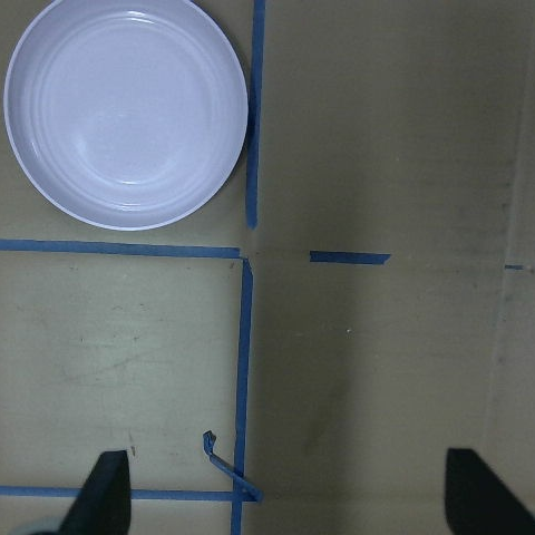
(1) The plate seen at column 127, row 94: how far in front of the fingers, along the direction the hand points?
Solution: That'd be 301 millimeters.
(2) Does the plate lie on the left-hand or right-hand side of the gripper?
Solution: Confirmed: left.
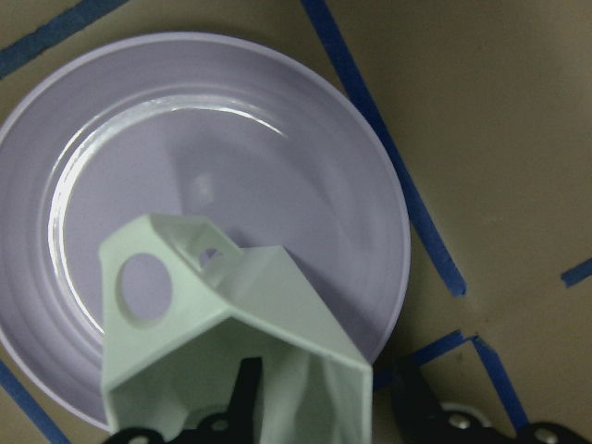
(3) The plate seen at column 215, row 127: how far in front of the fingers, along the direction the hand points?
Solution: That'd be 54 millimeters.
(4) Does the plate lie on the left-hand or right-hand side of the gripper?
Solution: Confirmed: left.
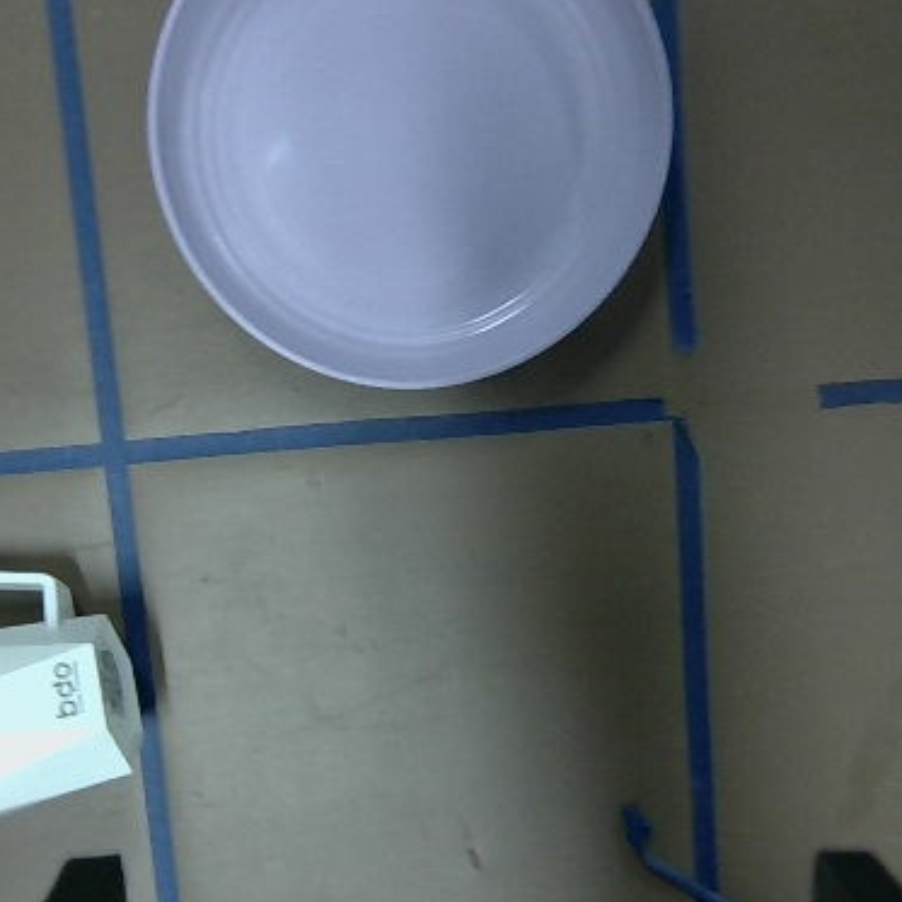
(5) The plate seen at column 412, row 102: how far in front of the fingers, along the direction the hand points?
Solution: That'd be 303 millimeters.
